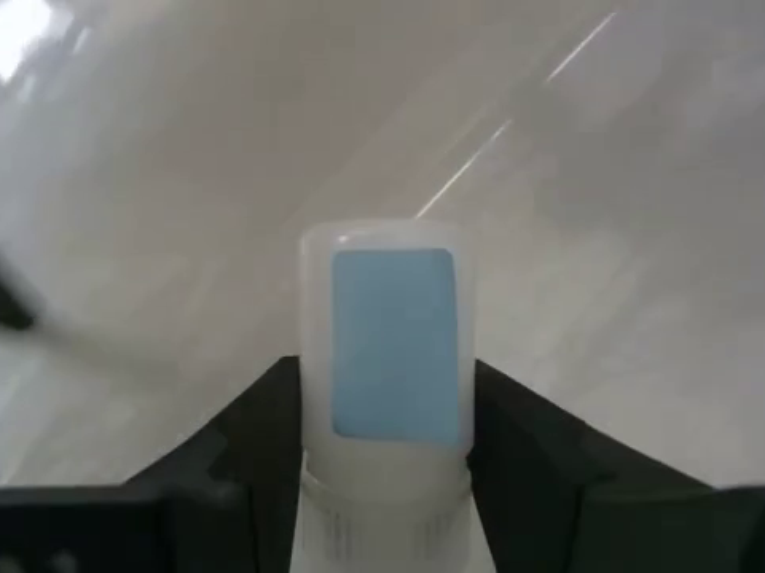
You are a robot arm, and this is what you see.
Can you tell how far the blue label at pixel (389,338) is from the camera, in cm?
8.2 centimetres

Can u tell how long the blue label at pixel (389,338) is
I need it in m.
0.030 metres

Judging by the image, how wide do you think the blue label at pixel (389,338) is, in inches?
0.8 inches

